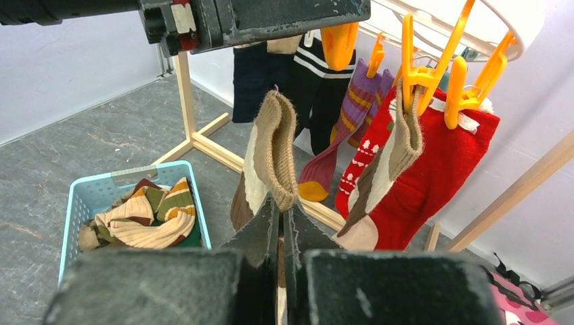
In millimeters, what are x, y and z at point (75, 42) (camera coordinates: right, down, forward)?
(-542, -313, 748)

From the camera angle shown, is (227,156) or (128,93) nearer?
(227,156)

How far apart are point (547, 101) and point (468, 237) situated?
24.2 cm

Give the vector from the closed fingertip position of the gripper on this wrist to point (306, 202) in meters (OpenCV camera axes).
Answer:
(0.046, 0.064, 0.465)

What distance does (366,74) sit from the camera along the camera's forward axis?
1.699 ft

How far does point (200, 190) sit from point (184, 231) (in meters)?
0.13

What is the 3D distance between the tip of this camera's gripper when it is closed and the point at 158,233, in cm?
44.0

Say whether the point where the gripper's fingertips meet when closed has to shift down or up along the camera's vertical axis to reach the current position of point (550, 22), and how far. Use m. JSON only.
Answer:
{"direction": "up", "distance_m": 0.211}

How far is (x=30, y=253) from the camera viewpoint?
1.669ft

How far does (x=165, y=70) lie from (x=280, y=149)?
1013mm

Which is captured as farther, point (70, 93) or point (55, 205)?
point (70, 93)

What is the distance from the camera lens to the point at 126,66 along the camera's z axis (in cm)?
89.2

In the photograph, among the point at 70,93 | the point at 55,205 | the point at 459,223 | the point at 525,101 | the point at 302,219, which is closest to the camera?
the point at 302,219

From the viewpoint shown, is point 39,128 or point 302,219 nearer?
point 302,219

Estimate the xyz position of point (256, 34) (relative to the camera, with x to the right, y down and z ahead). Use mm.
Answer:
(-11, -49, 111)

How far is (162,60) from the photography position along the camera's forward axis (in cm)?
97.1

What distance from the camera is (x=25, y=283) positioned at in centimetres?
47.6

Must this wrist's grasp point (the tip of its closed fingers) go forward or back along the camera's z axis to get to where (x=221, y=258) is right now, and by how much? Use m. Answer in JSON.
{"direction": "back", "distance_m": 0.116}

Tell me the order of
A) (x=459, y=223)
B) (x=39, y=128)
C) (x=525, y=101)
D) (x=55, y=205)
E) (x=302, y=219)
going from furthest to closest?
(x=39, y=128) → (x=459, y=223) → (x=55, y=205) → (x=525, y=101) → (x=302, y=219)

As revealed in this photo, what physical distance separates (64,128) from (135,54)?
0.32m

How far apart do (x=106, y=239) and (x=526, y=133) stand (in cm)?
73.4

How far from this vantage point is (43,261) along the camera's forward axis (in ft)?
1.65

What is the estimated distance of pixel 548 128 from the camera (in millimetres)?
462

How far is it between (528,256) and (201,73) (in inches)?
37.55

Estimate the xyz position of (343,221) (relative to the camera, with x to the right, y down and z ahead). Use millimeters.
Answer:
(118, 117, 595)

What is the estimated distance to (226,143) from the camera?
757mm

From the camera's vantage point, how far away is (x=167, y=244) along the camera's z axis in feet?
1.66
